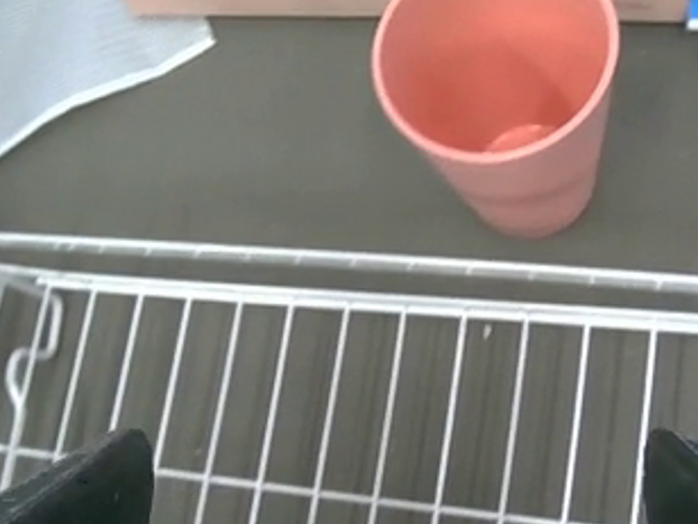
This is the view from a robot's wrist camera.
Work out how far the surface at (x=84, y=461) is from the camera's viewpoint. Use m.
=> About 0.125 m
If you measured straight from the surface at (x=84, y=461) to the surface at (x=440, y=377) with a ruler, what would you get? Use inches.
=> About 11.9 in
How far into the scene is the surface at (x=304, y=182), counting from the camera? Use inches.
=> About 18.4 in
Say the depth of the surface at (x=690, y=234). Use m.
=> About 0.399 m
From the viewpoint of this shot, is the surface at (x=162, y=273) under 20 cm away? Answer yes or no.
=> No
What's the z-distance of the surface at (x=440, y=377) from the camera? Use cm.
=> About 41.4 cm
